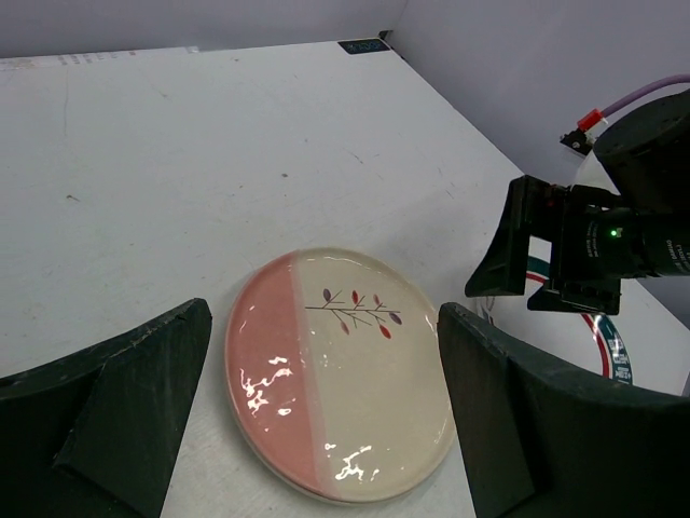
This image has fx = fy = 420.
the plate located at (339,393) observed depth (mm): 330
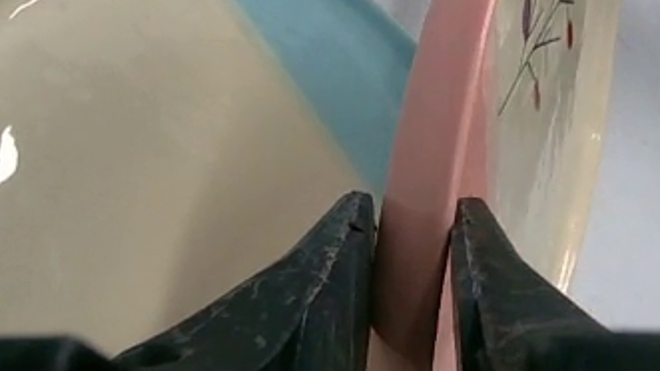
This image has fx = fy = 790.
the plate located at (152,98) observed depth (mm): 249
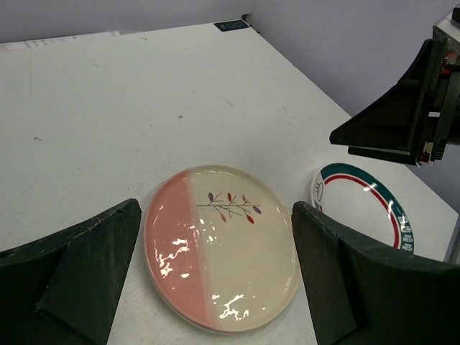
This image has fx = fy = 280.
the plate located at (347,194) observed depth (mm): 511
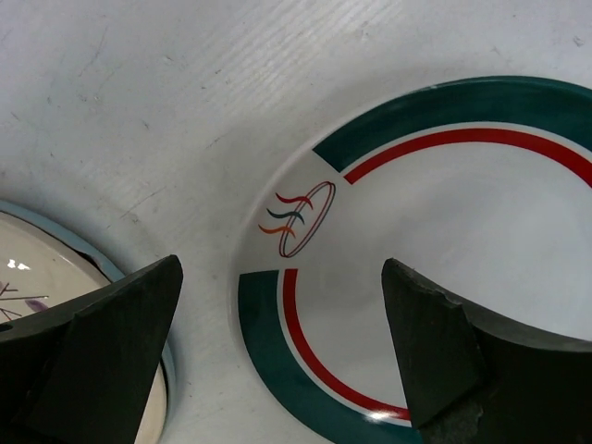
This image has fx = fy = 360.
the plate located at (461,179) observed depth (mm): 159
